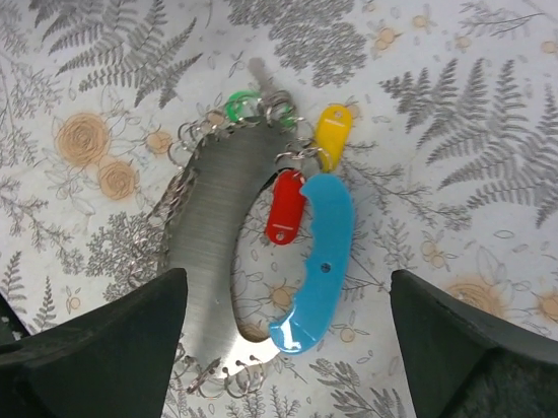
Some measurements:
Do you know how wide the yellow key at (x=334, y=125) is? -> 20 mm
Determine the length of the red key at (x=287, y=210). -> 48 mm
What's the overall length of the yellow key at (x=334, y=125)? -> 40 mm
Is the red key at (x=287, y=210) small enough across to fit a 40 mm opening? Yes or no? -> yes
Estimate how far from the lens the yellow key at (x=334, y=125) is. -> 264 mm
